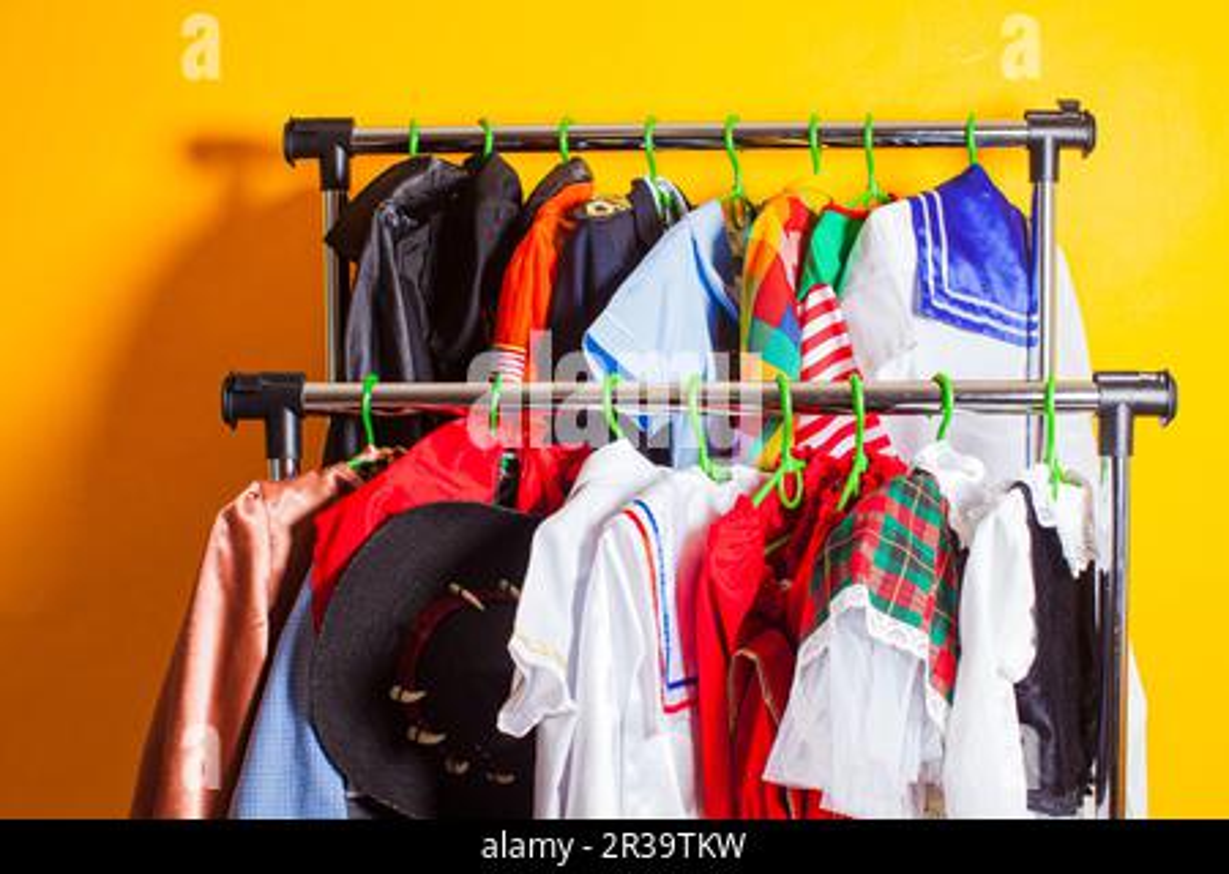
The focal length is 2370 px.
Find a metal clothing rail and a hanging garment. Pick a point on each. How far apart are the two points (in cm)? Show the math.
Metal clothing rail: pixel (763, 397), depth ~ 203.8 cm
Hanging garment: pixel (563, 615), depth ~ 194.0 cm
Difference across the image ~ 24.8 cm
Depth difference = 203.8 - 194.0 = 9.8 cm
Straight-line distance = sqrt(difference across the image**2 + depth difference**2) = sqrt(24.8**2 + 9.8**2) = 26.7 cm
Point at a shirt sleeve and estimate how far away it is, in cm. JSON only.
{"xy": [992, 670], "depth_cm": 189.2}
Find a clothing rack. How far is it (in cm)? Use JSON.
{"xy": [746, 397], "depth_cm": 204.2}
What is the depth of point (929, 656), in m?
1.912
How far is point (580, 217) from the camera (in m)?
2.389
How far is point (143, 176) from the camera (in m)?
2.764
